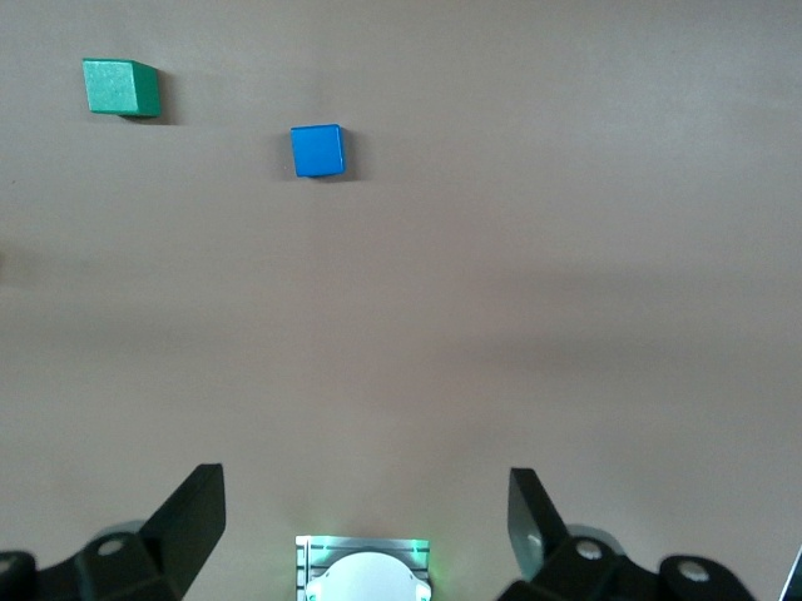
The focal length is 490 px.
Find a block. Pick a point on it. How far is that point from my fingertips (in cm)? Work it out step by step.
Where the fingertips would meet: pixel (372, 478), depth ~ 16.4 cm
Block: pixel (120, 87), depth ~ 47.4 cm
Forward = object depth - fingertip depth = 47.4 - 16.4 = 31.0 cm
Right of the fingertips ~ -26.9 cm
Down from the fingertips ~ -27.3 cm
Total distance = sqrt(forward**2 + right**2 + down**2) = sqrt(31.0**2 + (-26.9)**2 + (-27.3)**2) = 49.3 cm
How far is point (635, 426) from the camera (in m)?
0.671
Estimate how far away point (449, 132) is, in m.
0.545
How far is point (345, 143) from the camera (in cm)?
54.6
